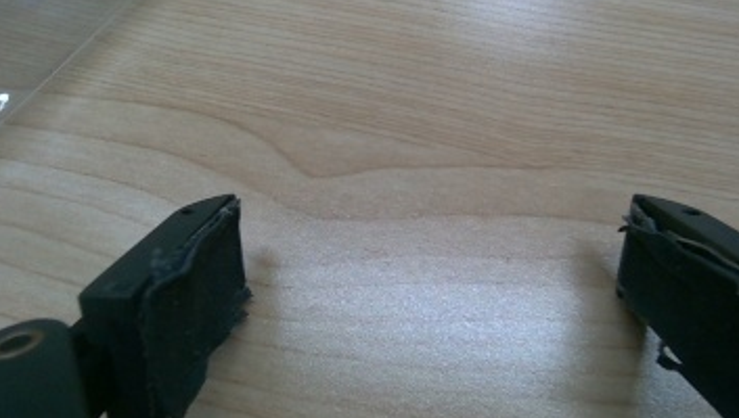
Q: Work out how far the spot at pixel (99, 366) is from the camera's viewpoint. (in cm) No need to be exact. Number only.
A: 6
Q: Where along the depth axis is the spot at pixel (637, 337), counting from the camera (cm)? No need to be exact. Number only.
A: 10
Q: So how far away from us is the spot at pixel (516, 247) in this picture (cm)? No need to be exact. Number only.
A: 11
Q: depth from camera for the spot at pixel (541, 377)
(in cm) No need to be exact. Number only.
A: 10
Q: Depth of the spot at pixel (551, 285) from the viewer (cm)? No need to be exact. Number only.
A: 11
